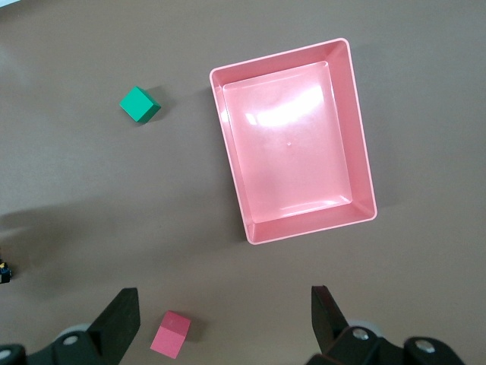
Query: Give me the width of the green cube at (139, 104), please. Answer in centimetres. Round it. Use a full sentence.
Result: The true width of the green cube at (139, 104) is 6 centimetres.
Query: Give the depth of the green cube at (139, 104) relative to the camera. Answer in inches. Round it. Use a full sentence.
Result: From the viewpoint of this photo, the green cube at (139, 104) is 22 inches away.
